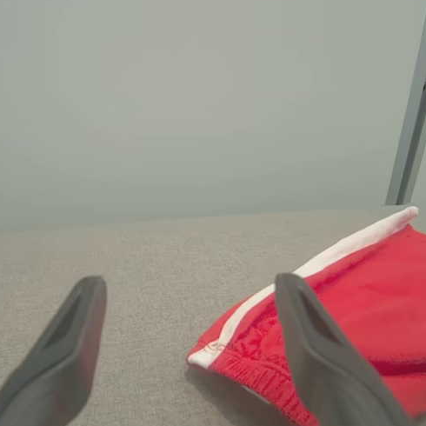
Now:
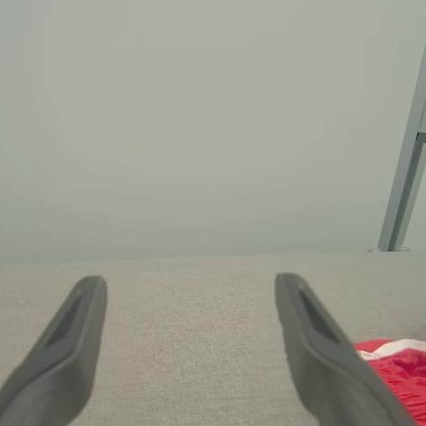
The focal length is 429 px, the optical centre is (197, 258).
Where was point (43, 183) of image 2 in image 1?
[39, 150]
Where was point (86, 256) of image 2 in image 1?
[88, 225]
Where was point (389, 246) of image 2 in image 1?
[397, 201]
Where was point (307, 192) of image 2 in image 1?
[311, 149]
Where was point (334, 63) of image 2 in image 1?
[335, 9]
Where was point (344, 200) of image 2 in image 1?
[350, 155]
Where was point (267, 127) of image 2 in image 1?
[267, 81]
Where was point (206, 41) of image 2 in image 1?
out of view
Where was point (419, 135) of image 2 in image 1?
out of view
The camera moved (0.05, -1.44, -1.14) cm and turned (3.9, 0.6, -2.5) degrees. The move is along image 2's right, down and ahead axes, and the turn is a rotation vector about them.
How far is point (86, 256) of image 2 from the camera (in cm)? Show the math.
In image 1: (88, 225)
Lens distortion: small
Without the rotation = (88, 225) rotated by (-3.9, -0.6, 2.5) degrees = (84, 249)
Disparity in y = 249 − 256 = -7 px, too small to triangulate
Depth ≈ 82.3 cm
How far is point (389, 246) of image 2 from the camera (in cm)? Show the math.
In image 1: (397, 201)
Lens distortion: small
Without the rotation = (397, 201) rotated by (-3.9, -0.6, 2.5) degrees = (392, 239)
Disparity in y = 239 − 246 = -7 px, too small to triangulate
Depth ≈ 92.3 cm
